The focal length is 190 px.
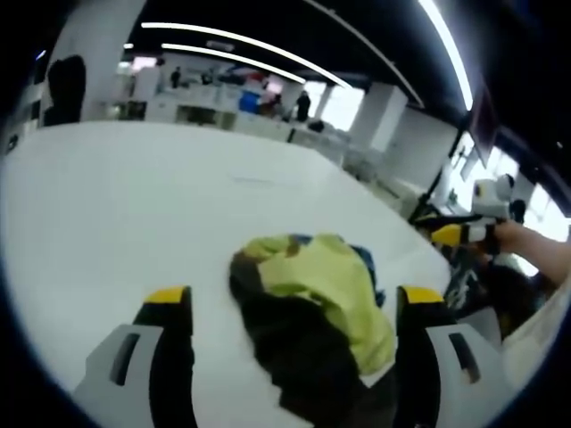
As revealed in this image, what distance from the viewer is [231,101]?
2.060 meters

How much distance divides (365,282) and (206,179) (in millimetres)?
444

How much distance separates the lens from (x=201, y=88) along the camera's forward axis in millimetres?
1717

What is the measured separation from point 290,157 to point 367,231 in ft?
1.836

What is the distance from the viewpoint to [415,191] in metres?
1.931

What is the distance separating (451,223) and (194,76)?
856.5 cm

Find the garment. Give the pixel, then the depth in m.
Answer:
(321, 312), 0.207 m

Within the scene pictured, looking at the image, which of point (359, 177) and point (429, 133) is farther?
point (429, 133)

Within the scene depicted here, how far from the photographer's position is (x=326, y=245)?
0.332 m

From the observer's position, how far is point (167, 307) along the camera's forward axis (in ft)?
0.212

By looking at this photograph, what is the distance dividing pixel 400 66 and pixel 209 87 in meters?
3.739

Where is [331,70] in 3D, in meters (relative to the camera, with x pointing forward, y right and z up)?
(4.782, 1.233, 4.387)

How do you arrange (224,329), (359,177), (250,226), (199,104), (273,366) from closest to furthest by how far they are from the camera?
(273,366) → (224,329) → (250,226) → (199,104) → (359,177)

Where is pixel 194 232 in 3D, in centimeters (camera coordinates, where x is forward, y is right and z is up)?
(30.5, -17.4, -4.2)

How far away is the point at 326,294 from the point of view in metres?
0.212

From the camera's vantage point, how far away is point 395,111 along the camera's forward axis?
12.111 ft

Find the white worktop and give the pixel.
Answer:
(116, 206)

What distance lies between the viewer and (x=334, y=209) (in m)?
0.595

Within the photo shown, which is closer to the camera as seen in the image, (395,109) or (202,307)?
(202,307)
